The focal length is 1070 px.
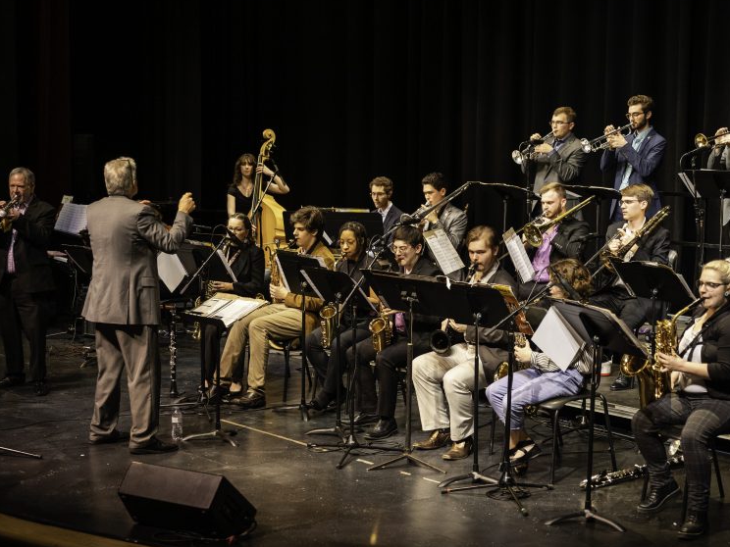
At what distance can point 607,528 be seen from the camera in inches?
191

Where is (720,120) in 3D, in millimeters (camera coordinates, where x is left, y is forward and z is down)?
(-2970, 8851, -1283)

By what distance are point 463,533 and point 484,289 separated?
45.3 inches

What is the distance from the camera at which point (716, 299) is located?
4.87 meters

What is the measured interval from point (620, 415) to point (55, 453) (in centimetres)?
330

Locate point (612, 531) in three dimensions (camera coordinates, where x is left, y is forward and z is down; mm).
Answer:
(-1124, 4804, 1174)

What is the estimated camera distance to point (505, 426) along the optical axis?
213 inches

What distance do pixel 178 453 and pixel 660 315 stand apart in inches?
123

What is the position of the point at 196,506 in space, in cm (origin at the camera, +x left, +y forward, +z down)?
(70, 447, 97)

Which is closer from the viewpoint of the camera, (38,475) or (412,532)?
(412,532)

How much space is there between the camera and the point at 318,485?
217 inches

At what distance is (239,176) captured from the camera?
9.72 m

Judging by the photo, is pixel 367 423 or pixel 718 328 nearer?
pixel 718 328

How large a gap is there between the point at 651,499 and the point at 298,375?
372cm

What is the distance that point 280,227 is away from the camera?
373 inches

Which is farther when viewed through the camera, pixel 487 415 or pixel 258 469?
pixel 487 415

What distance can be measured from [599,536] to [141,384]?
8.82ft

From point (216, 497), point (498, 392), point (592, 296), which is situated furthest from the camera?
point (592, 296)

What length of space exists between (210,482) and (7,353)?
3.76 meters

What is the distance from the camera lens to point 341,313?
20.5ft

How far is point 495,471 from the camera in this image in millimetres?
5744

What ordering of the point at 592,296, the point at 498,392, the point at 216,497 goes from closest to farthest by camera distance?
the point at 216,497 < the point at 498,392 < the point at 592,296

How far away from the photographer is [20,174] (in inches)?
292
